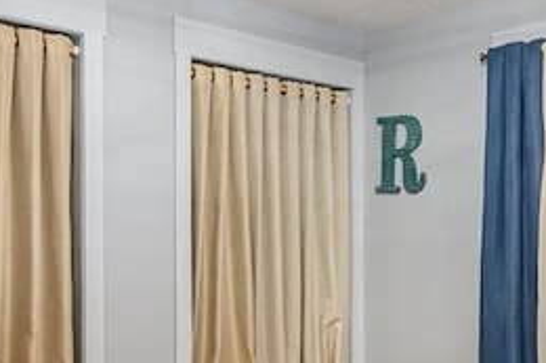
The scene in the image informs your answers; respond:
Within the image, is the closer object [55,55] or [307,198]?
[55,55]

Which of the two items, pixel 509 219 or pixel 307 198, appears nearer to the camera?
pixel 509 219

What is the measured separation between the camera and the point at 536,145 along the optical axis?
3203 millimetres

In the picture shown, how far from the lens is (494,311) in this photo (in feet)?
10.8

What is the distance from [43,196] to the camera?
3049 millimetres

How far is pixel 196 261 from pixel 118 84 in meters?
1.05

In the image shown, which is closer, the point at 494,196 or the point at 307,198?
the point at 494,196

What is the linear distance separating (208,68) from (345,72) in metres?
1.06

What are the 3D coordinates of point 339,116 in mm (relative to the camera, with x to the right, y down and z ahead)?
(466, -434, 4284)

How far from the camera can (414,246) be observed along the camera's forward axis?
3980 mm

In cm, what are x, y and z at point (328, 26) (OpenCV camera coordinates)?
(38, -102, 420)

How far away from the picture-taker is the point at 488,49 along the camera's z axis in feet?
11.8

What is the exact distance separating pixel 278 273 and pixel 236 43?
1393 mm

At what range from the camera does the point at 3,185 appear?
114 inches

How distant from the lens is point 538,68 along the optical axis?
10.6 feet

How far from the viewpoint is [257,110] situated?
3824mm

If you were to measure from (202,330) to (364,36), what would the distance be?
2.29 meters

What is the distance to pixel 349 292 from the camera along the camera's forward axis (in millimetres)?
4235

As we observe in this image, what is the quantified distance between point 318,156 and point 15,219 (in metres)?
1.92

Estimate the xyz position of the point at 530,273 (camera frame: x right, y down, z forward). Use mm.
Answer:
(1367, 492, 3182)

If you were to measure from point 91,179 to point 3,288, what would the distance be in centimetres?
64
